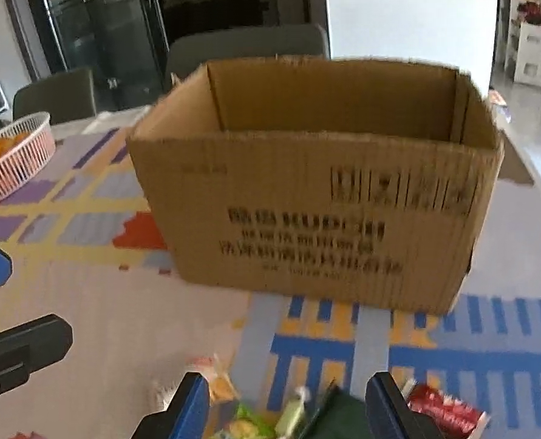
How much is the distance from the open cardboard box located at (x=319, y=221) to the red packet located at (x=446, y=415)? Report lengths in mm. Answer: 146
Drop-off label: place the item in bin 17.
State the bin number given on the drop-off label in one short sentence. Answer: The item should go in bin 17.
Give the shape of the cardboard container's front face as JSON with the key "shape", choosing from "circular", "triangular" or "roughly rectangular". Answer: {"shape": "roughly rectangular"}
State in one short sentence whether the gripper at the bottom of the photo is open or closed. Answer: The gripper is open.
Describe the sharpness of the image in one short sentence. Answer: The image is somewhat soft and blurry.
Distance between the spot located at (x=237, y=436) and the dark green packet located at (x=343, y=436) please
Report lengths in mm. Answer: 66
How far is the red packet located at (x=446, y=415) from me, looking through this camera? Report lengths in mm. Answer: 187
